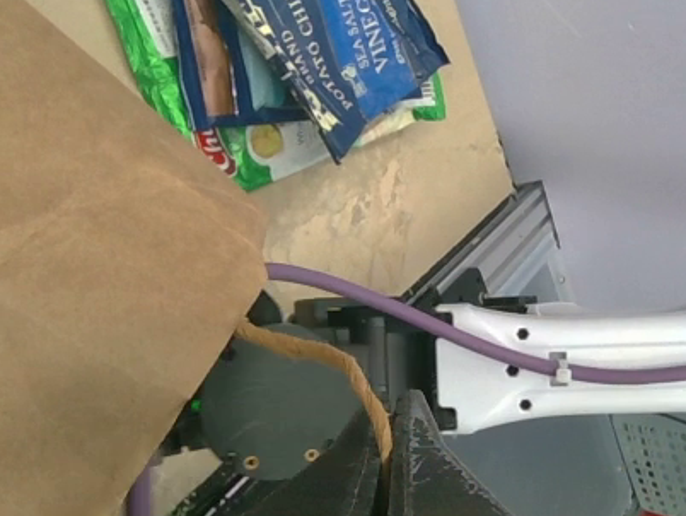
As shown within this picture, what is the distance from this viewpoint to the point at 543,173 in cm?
84.9

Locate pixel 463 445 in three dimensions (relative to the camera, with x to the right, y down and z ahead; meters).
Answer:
(0.130, 0.202, 0.699)

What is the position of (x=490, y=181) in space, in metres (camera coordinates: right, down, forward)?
(0.179, -0.092, 0.792)

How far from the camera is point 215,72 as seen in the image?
494mm

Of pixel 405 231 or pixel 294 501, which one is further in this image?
pixel 405 231

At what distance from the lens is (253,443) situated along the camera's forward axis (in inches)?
9.16

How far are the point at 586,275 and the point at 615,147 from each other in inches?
7.62

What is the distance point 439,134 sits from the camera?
721 mm

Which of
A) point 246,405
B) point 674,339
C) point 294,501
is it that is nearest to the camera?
point 294,501

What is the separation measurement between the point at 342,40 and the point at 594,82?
0.363 meters

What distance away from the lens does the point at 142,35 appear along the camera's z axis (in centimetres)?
47.3

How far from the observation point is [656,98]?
0.713m

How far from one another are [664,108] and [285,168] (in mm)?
446

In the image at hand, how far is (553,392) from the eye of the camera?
30.0 cm

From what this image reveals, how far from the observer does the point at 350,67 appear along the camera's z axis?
1.793 feet

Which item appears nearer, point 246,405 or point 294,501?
point 294,501

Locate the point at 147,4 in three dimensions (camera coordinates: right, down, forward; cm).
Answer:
(-13.0, -17.1, 47.6)

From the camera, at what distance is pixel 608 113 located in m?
0.757

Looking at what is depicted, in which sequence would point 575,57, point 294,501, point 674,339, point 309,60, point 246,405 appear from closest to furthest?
1. point 294,501
2. point 246,405
3. point 674,339
4. point 309,60
5. point 575,57

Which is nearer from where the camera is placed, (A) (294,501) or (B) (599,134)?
(A) (294,501)

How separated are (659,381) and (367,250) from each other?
0.371m

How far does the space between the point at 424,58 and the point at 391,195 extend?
0.446 feet

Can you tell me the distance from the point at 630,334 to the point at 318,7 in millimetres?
343
